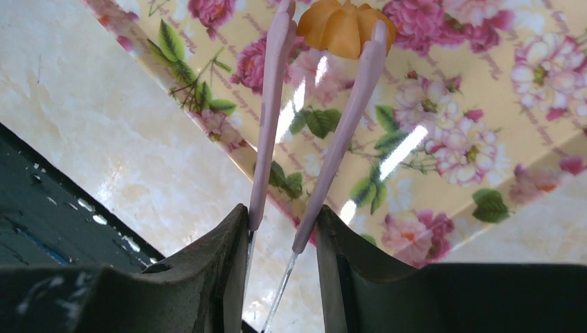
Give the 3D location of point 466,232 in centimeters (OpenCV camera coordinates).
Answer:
(10.3, 3.8, 17.6)

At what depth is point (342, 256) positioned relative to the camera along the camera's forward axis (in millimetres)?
83

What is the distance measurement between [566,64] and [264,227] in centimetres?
19.8

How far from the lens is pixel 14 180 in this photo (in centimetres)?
24.2

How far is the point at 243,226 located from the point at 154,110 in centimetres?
13.4

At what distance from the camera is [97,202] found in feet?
0.78

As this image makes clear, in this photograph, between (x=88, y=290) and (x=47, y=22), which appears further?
(x=47, y=22)

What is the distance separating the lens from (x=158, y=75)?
0.594ft

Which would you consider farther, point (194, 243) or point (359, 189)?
point (359, 189)

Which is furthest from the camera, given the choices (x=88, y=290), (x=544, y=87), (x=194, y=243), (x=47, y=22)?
(x=47, y=22)

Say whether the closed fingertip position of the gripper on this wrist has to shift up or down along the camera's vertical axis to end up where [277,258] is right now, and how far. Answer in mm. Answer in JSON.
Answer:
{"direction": "down", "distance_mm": 46}

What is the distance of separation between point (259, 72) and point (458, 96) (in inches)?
4.53

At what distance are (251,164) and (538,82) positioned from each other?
16.7cm

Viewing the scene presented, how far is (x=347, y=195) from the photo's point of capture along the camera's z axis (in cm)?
19.4

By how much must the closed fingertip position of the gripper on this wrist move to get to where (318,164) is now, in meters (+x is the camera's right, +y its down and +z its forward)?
(0.020, -0.023, 0.042)

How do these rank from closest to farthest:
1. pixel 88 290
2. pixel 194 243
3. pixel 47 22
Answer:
1. pixel 88 290
2. pixel 194 243
3. pixel 47 22

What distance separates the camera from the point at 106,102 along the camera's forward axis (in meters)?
0.21

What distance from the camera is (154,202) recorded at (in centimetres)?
22.7

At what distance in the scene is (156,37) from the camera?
187mm

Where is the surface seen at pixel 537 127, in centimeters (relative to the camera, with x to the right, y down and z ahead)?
(13.5, -2.2, 16.4)

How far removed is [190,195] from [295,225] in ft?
0.28

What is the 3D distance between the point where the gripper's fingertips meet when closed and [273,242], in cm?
7.7

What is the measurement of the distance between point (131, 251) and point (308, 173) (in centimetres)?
16.2

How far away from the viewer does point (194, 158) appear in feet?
0.69

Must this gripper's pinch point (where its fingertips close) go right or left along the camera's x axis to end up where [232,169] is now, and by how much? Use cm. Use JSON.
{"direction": "left", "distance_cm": 3.8}

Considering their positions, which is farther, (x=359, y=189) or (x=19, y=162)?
(x=19, y=162)

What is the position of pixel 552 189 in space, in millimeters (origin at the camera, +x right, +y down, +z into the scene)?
(138, 11, 158)
